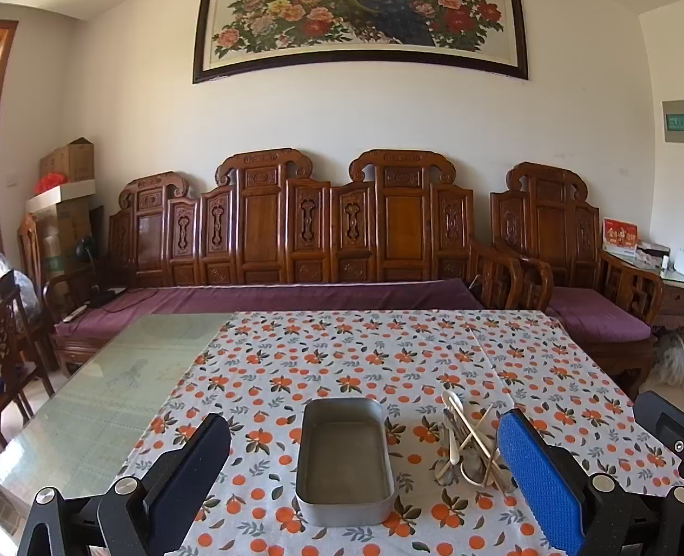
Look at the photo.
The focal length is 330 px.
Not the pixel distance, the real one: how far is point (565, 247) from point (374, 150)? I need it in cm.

113.4

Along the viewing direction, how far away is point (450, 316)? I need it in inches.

37.0

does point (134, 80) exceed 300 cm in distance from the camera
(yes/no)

No.

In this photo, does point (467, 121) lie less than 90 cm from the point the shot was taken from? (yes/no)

No.

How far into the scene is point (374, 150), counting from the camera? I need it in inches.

61.4

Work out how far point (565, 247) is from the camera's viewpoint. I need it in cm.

150.7

